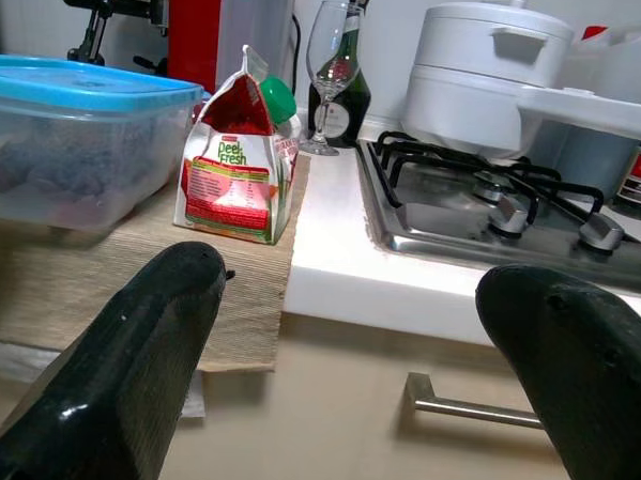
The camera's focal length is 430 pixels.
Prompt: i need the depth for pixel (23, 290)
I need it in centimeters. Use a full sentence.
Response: Pixel (23, 290) lies at roughly 25.9 cm from the camera.

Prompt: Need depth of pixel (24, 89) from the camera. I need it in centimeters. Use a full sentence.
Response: From the viewpoint of this photo, pixel (24, 89) is 19.7 cm away.

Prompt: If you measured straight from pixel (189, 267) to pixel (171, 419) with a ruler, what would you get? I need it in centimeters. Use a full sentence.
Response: A straight line from pixel (189, 267) to pixel (171, 419) would be 2.7 cm long.

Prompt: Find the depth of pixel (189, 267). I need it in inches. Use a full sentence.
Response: In camera coordinates, pixel (189, 267) has a depth of 3.2 in.

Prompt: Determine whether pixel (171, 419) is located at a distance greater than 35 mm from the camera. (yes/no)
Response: Yes.

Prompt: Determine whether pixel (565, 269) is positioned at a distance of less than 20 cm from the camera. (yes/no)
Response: No.

